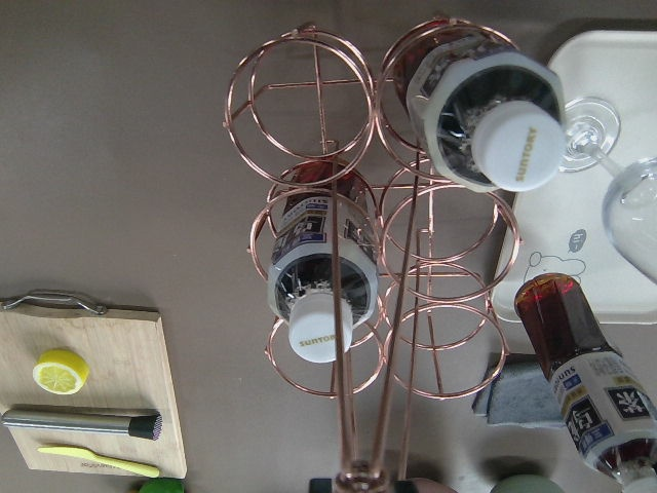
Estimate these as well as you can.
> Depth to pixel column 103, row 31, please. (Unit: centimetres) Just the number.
38.2
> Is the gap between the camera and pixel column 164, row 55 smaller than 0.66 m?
Yes.
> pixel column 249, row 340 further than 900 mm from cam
No.
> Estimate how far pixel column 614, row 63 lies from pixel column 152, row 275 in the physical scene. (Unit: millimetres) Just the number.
483
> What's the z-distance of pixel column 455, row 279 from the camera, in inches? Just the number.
20.6
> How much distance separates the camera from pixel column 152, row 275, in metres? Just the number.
0.522
